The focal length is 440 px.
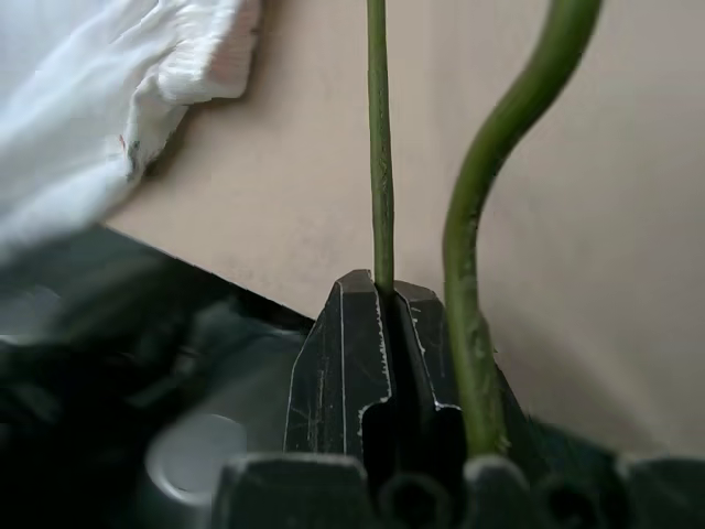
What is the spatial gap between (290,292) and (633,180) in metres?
0.105

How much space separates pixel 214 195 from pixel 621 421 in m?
0.148

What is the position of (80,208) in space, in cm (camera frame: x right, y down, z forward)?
(-11.9, -2.5, 19.3)

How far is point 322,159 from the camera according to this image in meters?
0.149

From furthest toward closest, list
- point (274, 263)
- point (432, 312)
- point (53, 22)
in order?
point (53, 22)
point (274, 263)
point (432, 312)

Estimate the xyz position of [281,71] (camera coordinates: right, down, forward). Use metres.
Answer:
(-0.024, -0.071, 0.160)

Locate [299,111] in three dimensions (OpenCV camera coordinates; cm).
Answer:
(-1.7, -5.4, 15.5)

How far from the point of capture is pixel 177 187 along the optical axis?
0.175 metres

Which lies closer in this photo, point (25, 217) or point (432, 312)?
point (432, 312)

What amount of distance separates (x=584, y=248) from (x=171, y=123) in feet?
0.490

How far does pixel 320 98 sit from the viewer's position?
0.152 m

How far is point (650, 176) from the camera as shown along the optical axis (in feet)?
0.355

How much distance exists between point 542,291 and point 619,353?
0.075 feet

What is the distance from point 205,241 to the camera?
6.54 inches

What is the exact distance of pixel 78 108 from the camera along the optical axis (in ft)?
0.639

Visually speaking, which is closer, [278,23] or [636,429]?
[636,429]

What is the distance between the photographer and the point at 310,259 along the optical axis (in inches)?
5.77

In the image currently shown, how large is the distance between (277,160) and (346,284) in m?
0.092

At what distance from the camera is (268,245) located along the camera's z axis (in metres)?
0.154

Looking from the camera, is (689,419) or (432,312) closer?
(432,312)

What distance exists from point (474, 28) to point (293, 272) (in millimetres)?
96

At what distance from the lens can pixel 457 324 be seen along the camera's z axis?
0.058 m

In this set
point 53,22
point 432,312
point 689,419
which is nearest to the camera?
point 432,312
